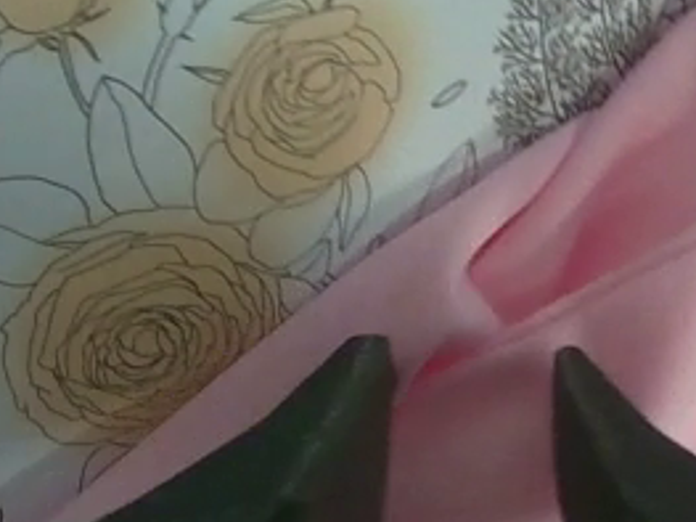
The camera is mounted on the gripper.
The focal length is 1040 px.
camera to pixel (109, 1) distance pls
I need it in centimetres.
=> 12.5 cm
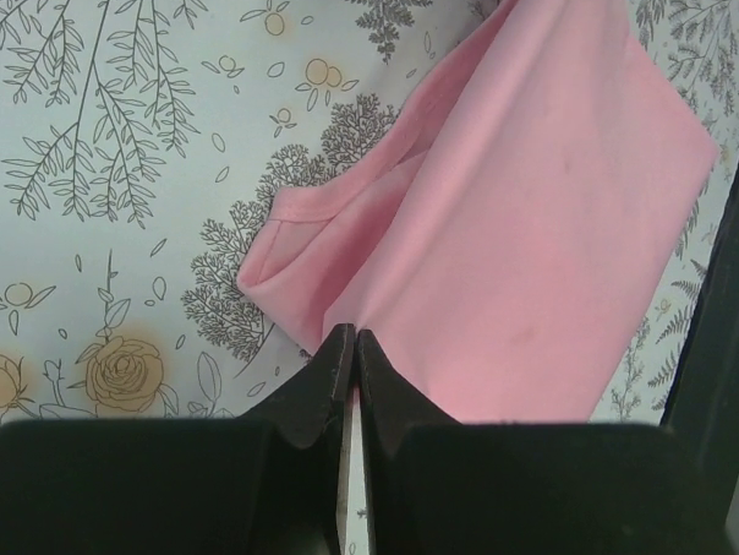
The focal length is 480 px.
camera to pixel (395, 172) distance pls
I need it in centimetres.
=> 20.9 cm
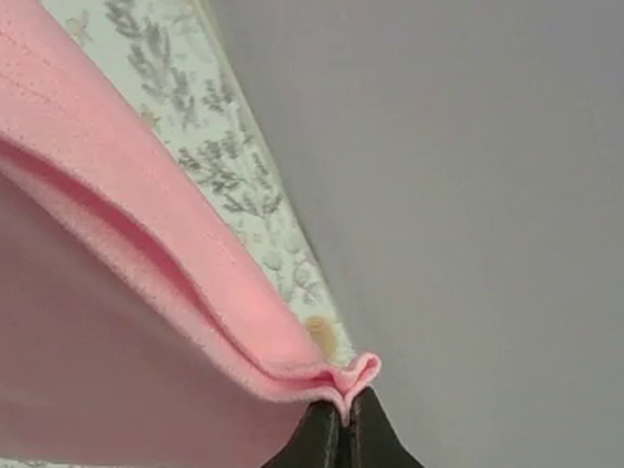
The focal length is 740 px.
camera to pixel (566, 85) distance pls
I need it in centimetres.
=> 40.5 cm
